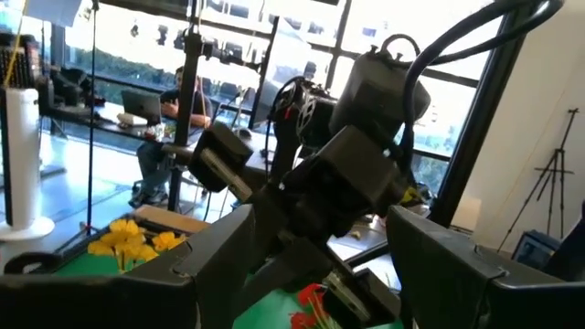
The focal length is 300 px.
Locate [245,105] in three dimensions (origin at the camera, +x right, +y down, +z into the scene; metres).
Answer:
(-0.545, -0.676, 3.234)

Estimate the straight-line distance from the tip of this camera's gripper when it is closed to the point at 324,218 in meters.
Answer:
0.083

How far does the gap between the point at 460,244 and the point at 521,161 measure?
11.723 feet

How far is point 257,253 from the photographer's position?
174mm

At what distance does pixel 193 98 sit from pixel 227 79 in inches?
90.40

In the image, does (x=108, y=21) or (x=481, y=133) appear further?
(x=108, y=21)

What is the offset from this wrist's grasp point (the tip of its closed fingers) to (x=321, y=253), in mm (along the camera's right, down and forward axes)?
(6, 34, 74)

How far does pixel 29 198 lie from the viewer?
1.904 metres

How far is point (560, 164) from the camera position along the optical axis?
9.254ft

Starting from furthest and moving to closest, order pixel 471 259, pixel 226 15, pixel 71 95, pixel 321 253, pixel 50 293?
pixel 226 15, pixel 71 95, pixel 321 253, pixel 471 259, pixel 50 293

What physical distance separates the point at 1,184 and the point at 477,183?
14.067 ft

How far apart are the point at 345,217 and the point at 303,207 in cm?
2.8

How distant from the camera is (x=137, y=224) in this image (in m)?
0.784

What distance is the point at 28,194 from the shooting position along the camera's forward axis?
189.0 cm

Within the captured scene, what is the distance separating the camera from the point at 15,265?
21.52 inches

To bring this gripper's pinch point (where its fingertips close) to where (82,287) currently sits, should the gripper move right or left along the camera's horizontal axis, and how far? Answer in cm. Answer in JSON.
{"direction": "left", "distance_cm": 3.6}

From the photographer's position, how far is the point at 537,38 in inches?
103.46

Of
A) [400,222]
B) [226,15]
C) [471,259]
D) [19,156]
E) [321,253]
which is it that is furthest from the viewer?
[226,15]

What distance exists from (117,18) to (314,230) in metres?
3.901

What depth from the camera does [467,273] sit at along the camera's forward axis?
0.062 metres

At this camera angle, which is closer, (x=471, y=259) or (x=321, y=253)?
(x=471, y=259)

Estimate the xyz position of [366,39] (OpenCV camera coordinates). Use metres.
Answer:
(0.751, -1.357, 3.133)

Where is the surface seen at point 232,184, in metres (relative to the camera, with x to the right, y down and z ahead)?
(-0.041, 0.011, 0.196)

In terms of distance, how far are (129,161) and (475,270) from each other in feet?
12.595

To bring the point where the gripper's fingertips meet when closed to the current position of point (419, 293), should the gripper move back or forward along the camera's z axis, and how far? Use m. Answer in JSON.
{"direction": "back", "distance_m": 0.028}

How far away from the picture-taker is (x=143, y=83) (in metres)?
3.311

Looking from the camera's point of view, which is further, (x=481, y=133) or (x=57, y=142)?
(x=57, y=142)
